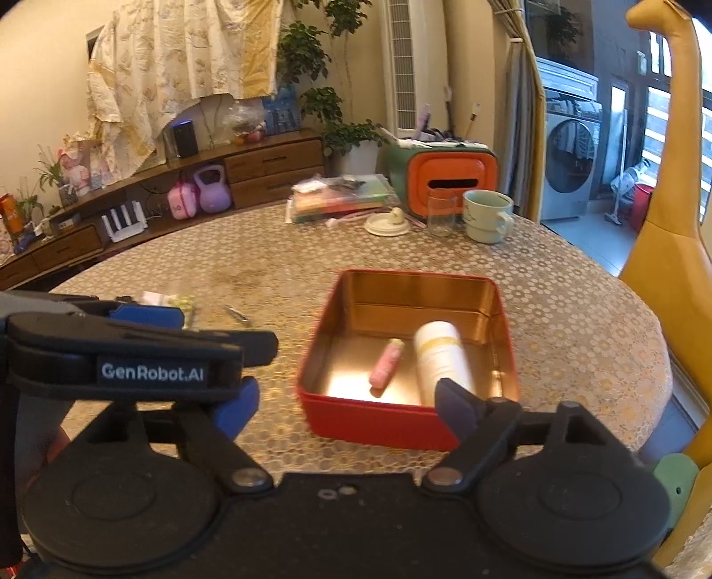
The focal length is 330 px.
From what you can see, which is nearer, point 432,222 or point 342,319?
point 342,319

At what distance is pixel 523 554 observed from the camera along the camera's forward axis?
0.113 feet

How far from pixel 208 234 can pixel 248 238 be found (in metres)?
0.120

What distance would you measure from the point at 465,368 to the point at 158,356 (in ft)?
0.805

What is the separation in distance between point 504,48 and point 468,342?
1.573m

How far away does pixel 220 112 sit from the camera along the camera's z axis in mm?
1608

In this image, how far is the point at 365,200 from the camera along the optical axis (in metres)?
0.637

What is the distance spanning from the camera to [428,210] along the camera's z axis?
54.5 centimetres

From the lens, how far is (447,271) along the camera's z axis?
1.573ft

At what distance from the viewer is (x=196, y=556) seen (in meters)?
0.035

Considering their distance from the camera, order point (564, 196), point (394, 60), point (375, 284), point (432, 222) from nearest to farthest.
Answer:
1. point (375, 284)
2. point (432, 222)
3. point (394, 60)
4. point (564, 196)

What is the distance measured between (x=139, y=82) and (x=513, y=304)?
2010 millimetres

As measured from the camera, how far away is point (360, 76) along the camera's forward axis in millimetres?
1532

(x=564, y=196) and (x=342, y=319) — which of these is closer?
(x=342, y=319)

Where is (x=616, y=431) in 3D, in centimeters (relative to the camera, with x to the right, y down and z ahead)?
(27.4, 13.1, 23.8)

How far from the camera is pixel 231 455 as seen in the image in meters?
0.062

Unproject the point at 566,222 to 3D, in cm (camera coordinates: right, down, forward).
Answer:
(143.9, -54.4, 180.9)

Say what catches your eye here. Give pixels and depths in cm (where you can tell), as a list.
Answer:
- pink tube (386, 368): 31.8 cm
- yellow band (436, 344)
- red tin tray (370, 423): 25.5 cm
